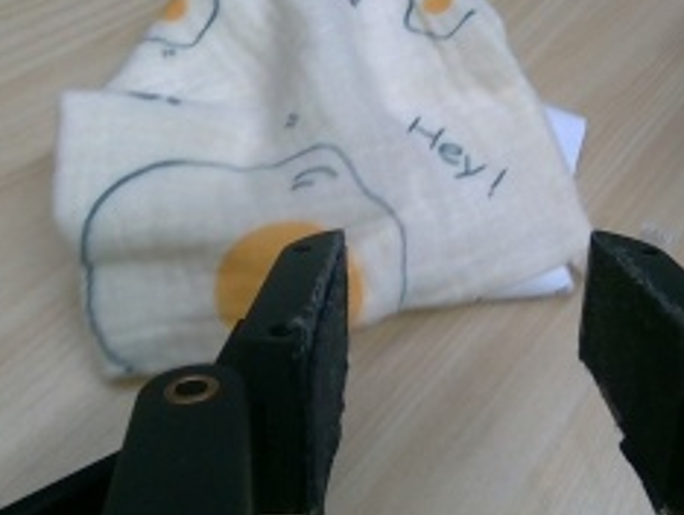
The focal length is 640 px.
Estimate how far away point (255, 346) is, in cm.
7.2
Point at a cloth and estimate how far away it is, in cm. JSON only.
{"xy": [334, 141], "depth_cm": 16.2}
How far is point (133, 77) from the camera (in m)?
0.176
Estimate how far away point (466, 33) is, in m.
0.197
